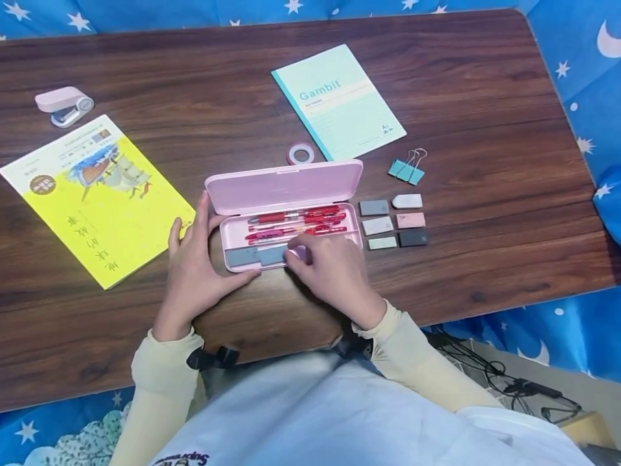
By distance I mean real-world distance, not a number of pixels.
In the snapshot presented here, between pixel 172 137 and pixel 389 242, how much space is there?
0.382m

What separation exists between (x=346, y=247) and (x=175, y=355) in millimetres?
248

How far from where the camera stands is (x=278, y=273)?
460 mm

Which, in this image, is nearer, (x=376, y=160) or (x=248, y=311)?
(x=248, y=311)

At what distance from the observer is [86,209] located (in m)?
0.435

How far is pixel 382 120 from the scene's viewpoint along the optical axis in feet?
1.712

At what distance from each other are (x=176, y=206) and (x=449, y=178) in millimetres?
431

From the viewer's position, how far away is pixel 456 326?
99.4 cm

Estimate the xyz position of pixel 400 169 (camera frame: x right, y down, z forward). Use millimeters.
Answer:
(142, -112, 499)

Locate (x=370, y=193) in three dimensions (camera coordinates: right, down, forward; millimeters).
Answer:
(95, -69, 499)

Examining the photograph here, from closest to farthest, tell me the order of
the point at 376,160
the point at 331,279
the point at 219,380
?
the point at 331,279 < the point at 376,160 < the point at 219,380

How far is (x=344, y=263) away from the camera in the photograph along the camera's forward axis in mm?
367

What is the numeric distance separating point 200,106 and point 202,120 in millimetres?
28

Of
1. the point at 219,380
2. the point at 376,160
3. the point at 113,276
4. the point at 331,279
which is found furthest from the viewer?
the point at 219,380

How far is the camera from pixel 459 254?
49.3 cm

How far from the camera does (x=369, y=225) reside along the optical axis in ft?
1.572

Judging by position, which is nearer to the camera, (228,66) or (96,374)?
(96,374)

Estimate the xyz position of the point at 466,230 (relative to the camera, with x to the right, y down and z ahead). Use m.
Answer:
(0.247, -0.005, 0.502)

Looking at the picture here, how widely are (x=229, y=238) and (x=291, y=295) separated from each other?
130 millimetres

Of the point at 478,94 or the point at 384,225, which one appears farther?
the point at 478,94

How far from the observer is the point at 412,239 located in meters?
0.484

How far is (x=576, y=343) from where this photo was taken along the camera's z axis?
1.955 ft

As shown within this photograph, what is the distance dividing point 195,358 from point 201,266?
0.123 meters
